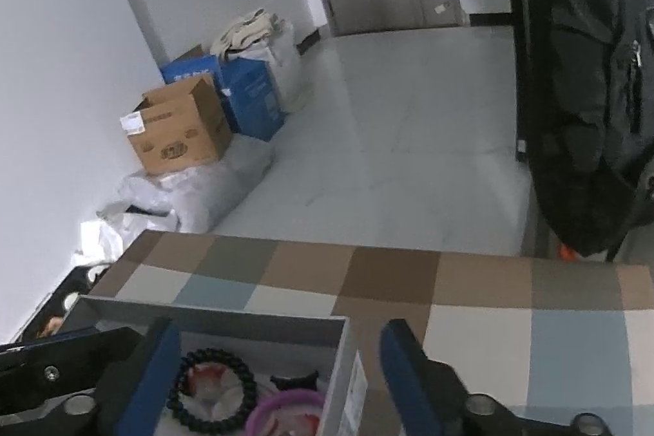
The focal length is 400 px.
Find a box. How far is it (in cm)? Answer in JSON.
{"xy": [180, 127], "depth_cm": 108.9}
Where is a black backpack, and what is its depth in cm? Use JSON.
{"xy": [605, 92], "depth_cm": 24.5}
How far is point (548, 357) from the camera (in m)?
0.17
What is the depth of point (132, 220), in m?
1.09
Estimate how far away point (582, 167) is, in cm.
31.1
